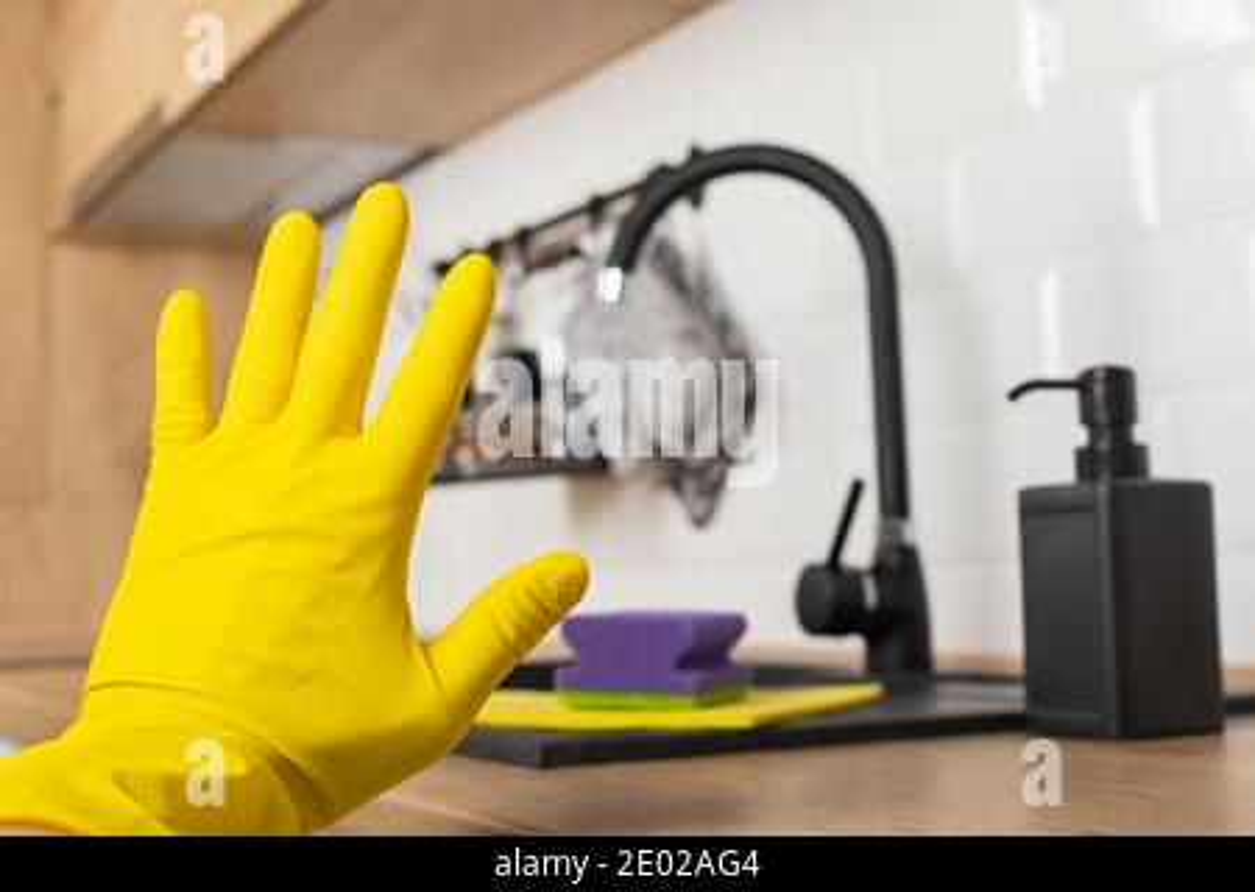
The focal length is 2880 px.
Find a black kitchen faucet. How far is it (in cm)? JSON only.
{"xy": [899, 558], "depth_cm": 166.5}
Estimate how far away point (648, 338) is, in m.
2.17
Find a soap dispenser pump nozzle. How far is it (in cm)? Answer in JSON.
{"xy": [1103, 422], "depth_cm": 141.0}
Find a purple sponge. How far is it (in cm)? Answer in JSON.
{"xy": [653, 653], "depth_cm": 141.0}
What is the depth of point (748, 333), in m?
2.14
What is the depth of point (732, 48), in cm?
217.4
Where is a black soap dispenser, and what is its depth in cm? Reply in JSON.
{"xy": [1119, 583], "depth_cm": 136.2}
